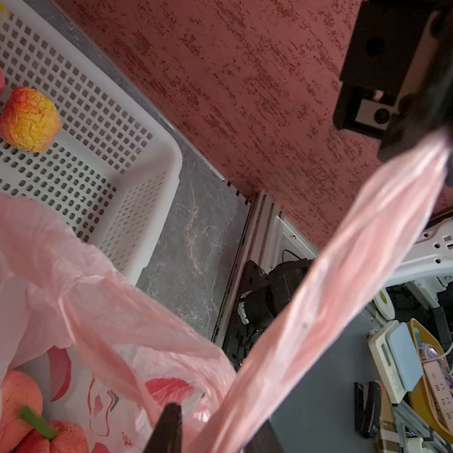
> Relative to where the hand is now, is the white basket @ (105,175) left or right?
left
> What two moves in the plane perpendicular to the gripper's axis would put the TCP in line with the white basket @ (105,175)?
0.161 metres left; 0.049 metres down
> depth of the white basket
approximately 0.474 metres
